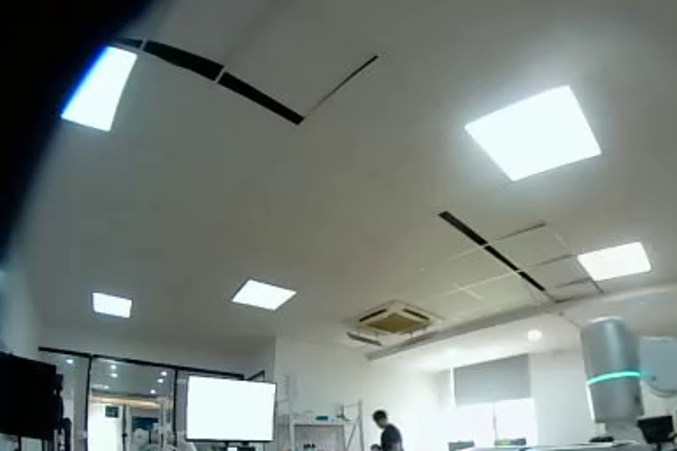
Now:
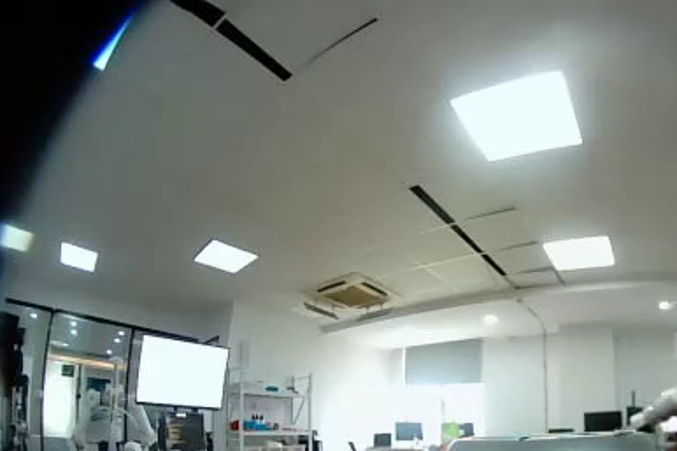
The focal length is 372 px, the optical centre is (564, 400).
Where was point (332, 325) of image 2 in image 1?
[377, 352]
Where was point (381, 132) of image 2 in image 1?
[402, 163]
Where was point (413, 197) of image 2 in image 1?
[442, 223]
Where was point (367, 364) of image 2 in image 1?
[415, 387]
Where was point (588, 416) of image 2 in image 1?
[641, 423]
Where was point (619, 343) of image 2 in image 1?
hidden
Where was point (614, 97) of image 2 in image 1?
[625, 104]
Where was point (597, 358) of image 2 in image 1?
hidden
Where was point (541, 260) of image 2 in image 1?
[577, 272]
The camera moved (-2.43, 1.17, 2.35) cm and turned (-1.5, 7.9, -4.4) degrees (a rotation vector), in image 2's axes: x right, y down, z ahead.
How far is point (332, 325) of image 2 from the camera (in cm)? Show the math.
In image 1: (377, 352)
Lens distortion: too large to triangulate
Depth by eye ≈ 452.3 cm
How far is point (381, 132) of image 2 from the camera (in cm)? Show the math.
In image 1: (402, 163)
Lens distortion: too large to triangulate
Depth by eye ≈ 150.6 cm
